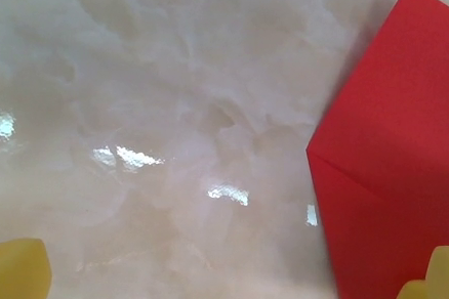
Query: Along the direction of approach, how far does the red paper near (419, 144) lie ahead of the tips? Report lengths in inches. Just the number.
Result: 4.9
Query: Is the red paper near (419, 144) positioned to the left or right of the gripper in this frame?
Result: right
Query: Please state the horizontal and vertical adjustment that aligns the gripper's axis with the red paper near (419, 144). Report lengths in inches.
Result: right 3.9; down 1.6
